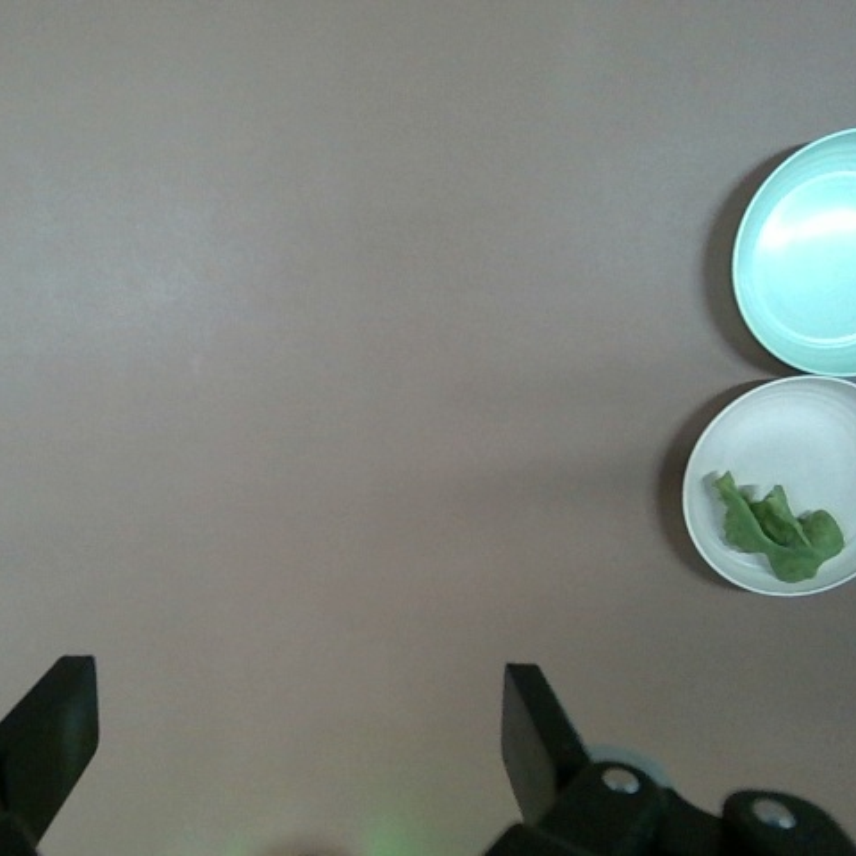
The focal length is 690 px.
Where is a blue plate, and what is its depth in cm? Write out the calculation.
Location: (821, 266)
Endpoints: (821, 139), (821, 373)
Apparent size = 373 - 139 = 234 px
Real size ≈ 18.8 cm
Depth = focal length × real size / apparent size = 690 × 18.8 / 234 = 55.4 cm
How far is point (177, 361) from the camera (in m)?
0.61
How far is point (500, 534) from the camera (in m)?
0.64
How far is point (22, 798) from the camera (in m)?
0.12
